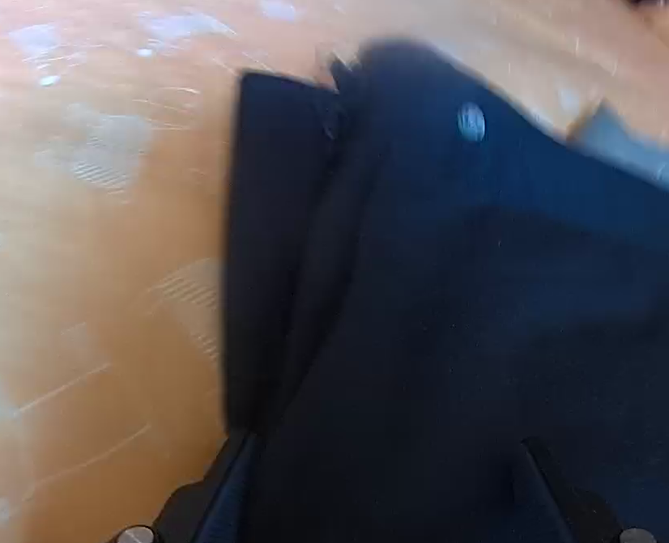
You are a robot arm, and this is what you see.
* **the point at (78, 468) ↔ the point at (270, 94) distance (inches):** 6.1
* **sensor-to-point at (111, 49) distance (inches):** 8.2
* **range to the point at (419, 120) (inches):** 8.1
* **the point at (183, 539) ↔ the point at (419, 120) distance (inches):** 7.3
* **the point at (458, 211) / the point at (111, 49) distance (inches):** 7.0
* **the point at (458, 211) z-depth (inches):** 7.2
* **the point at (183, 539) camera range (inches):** 2.8
